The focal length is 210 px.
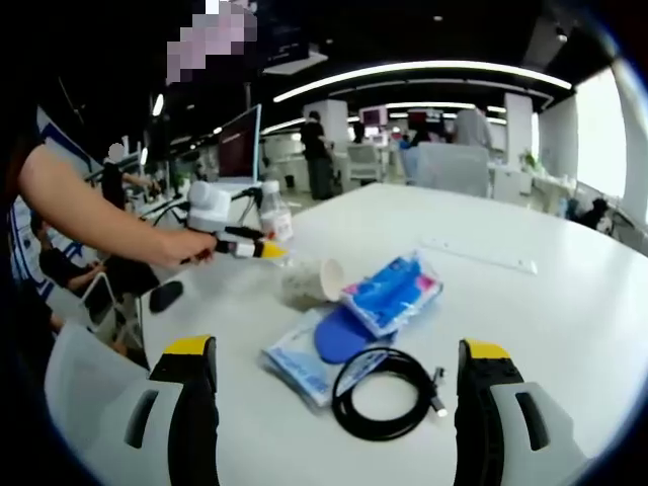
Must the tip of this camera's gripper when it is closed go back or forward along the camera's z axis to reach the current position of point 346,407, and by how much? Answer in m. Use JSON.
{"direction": "forward", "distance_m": 0.047}

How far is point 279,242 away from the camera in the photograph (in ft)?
1.35

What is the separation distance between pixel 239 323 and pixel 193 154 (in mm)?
5978

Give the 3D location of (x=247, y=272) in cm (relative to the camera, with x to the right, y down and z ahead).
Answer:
(-18.8, 5.8, 44.0)

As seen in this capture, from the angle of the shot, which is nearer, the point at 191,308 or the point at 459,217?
the point at 191,308

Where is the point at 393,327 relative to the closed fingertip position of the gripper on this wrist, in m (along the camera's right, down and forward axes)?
(0.063, 0.045, 0.118)

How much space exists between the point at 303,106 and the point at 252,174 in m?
5.82

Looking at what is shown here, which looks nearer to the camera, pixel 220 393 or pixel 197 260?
pixel 220 393

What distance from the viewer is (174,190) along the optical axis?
114.1 centimetres

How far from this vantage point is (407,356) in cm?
21.1

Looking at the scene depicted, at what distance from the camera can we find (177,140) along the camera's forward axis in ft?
13.22

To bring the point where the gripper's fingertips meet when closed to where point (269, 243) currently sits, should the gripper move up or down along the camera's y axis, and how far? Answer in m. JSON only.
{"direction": "up", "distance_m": 0.061}

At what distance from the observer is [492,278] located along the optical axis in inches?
12.96

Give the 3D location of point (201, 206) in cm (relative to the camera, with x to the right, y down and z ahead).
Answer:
(-19.8, -6.1, 27.6)

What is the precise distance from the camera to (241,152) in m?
0.60

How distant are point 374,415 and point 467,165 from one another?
1282 millimetres

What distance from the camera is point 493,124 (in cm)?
356.5

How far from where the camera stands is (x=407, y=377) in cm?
20.3

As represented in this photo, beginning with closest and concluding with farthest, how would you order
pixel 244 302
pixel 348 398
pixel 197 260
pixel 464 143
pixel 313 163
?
pixel 348 398 < pixel 197 260 < pixel 244 302 < pixel 464 143 < pixel 313 163

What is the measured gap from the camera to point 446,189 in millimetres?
1108

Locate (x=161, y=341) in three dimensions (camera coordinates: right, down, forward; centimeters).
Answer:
(-29.7, 16.4, 25.3)

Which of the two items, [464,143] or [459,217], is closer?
[459,217]

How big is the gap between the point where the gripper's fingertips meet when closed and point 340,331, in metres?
0.15

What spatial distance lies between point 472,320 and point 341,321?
19.6cm

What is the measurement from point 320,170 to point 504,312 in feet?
12.06

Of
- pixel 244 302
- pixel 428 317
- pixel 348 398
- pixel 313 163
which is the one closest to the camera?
pixel 348 398

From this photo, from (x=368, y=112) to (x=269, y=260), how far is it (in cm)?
350.0
